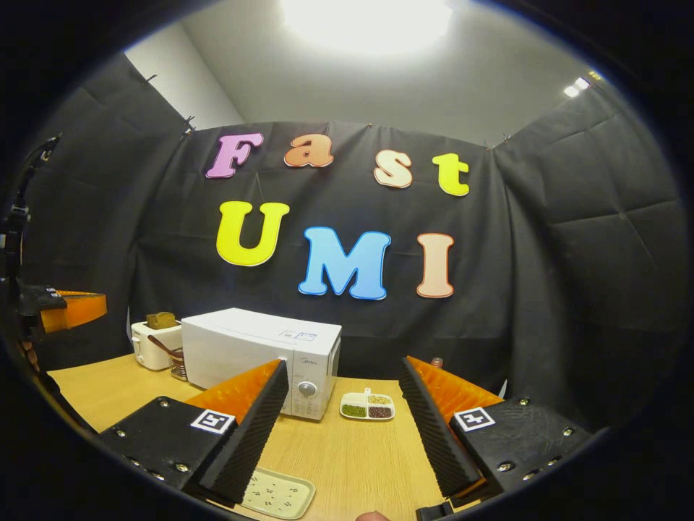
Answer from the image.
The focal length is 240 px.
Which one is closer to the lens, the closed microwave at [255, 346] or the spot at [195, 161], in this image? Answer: the closed microwave at [255, 346]
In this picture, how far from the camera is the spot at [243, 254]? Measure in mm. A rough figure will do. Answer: about 896 mm
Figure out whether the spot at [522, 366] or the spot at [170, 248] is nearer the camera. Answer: the spot at [522, 366]
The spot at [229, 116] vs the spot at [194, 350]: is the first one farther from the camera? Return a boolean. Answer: true
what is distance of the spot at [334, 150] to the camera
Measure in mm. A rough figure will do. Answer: about 1000 mm
